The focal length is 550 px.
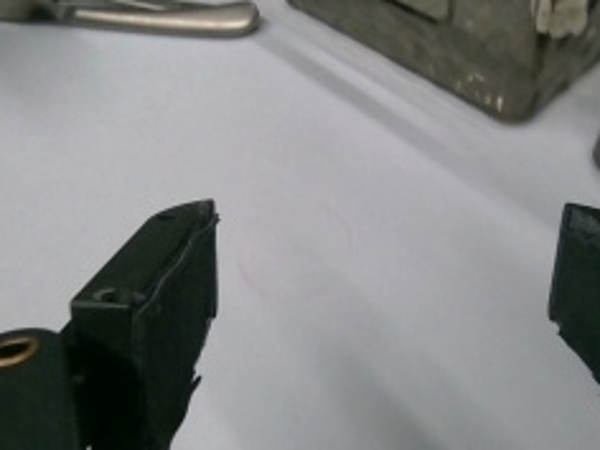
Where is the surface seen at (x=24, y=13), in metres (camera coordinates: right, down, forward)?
(-0.157, -0.121, 0.317)

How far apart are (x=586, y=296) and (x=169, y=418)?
0.07 metres

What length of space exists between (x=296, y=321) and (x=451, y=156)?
0.08 meters

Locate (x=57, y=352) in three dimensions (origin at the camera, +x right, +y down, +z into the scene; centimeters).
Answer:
(-2.8, 1.5, 6.7)

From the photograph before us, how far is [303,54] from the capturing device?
25.4cm

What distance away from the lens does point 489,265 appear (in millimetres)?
172

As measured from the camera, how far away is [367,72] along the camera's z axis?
0.781 ft

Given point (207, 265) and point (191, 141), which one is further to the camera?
point (191, 141)

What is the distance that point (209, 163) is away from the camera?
222 mm

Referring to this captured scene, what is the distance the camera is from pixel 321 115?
0.745ft

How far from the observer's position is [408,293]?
172mm

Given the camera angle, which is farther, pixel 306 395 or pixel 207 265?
pixel 306 395

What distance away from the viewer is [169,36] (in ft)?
0.93

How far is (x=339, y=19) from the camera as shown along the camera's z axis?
0.25 meters

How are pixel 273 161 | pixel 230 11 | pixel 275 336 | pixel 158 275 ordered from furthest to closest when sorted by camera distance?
pixel 230 11 > pixel 273 161 > pixel 275 336 > pixel 158 275

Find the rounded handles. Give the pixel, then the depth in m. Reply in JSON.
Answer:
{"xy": [174, 13], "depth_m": 0.285}

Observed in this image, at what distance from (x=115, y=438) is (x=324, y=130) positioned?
6.54 inches

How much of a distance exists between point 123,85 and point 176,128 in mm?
48
